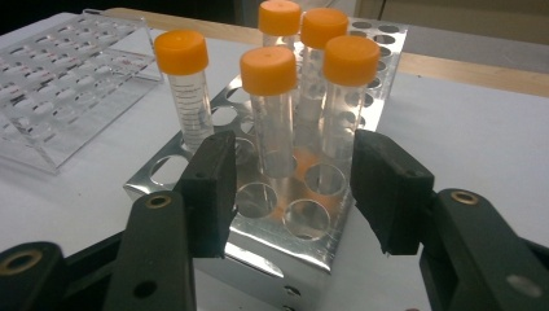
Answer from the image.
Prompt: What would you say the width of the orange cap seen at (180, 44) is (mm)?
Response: 20 millimeters

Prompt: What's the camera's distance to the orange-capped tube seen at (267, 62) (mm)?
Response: 97 millimeters

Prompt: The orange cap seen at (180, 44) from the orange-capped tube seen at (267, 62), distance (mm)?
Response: 40 millimeters

